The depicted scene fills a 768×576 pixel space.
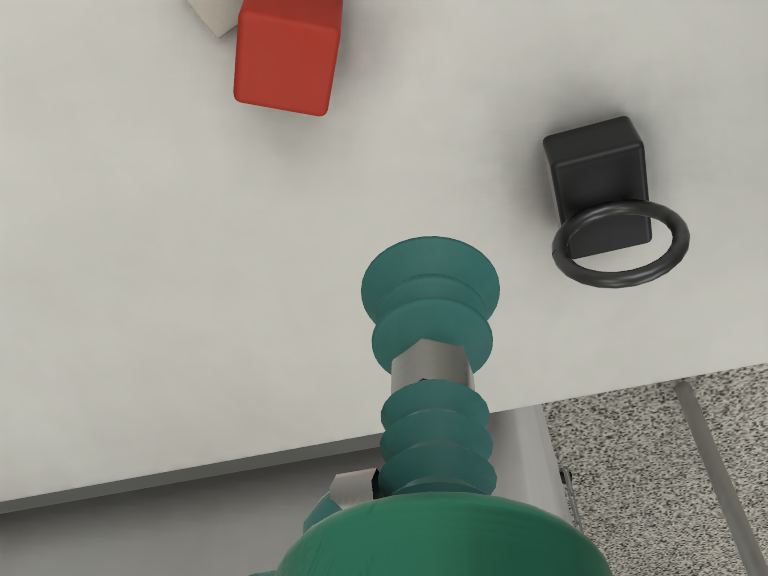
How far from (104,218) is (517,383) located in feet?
0.76

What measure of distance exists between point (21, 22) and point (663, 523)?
6.454 ft

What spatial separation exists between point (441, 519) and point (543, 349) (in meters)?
0.31

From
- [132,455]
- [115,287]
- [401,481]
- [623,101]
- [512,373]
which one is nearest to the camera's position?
[401,481]

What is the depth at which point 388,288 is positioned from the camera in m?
0.12

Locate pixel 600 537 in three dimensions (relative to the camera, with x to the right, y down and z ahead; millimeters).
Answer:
(599, 690, 1909)

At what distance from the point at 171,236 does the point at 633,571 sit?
6.793 ft

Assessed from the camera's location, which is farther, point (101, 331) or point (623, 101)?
point (101, 331)

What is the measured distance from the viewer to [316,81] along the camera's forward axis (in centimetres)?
24.0

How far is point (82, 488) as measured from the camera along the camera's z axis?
2.262 feet

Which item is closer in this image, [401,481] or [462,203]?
[401,481]

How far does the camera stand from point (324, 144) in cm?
29.4

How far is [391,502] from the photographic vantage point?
70 mm

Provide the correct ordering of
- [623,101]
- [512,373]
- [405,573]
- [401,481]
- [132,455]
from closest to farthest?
[405,573] → [401,481] → [623,101] → [512,373] → [132,455]

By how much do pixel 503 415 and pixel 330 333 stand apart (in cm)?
34.4

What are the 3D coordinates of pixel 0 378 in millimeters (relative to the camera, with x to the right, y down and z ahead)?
(-219, 52, 394)

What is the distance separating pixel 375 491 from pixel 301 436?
1.087 ft

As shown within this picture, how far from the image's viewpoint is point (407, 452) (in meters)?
0.09

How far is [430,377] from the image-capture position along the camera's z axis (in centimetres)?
10.0

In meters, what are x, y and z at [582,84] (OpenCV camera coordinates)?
(0.079, -0.081, 0.274)

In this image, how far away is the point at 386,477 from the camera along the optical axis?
92mm

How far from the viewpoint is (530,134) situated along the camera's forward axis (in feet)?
0.95

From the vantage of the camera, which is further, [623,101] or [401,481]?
[623,101]
